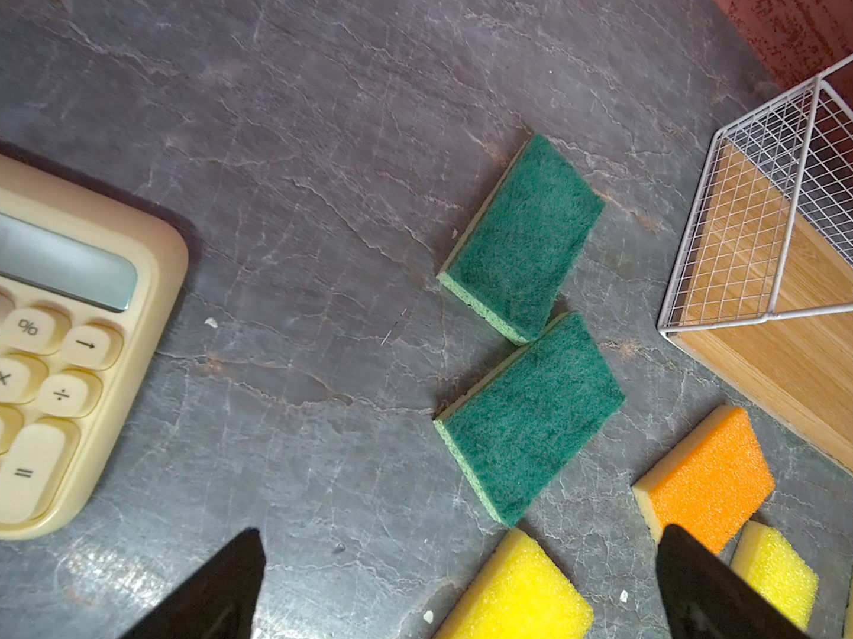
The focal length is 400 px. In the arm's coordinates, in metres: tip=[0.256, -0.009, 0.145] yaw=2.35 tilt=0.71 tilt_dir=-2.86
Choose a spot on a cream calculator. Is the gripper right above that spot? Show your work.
Cream calculator: pixel (19, 339)
Going straight down, the gripper lands at: (358, 457)
Offset right in the image ~ -0.134 m
Offset up in the image ~ 0.054 m
Image right, in the arm's axes = (cos(yaw), sin(yaw)) = (cos(2.35), sin(2.35)) = (-0.703, 0.711)
Image up, in the arm's axes = (-sin(yaw), cos(yaw)) = (-0.711, -0.703)
Move = offset right * image right + offset up * image up = -0.134 * (-0.703, 0.711) + 0.054 * (-0.711, -0.703) = (0.056, -0.133) m
Target = tip + move = (0.256, -0.009) + (0.056, -0.133) = (0.312, -0.142) m
Length of the move = sqrt(0.056**2 + (-0.133)**2) = 0.144 m
Lined up (within 0.02 m)? 0.144 >= 0.02, so no
